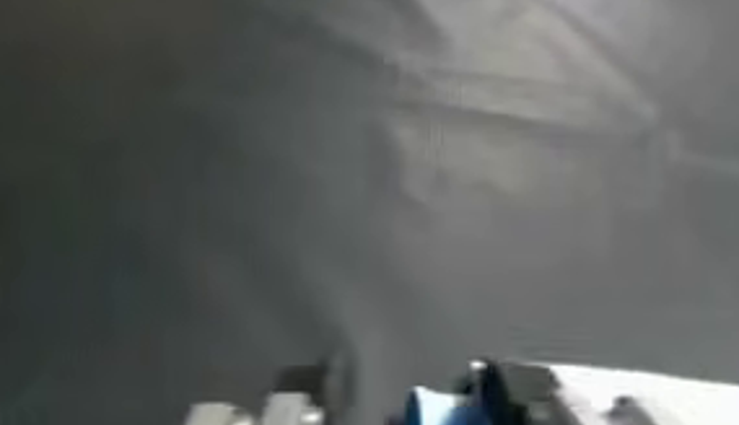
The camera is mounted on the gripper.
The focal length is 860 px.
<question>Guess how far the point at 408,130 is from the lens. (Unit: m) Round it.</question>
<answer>Approximately 0.30 m.</answer>
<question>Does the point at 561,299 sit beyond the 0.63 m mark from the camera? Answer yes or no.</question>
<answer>No</answer>
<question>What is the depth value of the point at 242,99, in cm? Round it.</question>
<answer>It's 30 cm away.</answer>
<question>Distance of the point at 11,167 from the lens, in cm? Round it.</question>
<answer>Maybe 26 cm.</answer>
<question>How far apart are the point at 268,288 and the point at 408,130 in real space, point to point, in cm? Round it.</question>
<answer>About 9 cm apart.</answer>
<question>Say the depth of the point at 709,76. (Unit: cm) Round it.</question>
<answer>I'd say 36 cm.</answer>
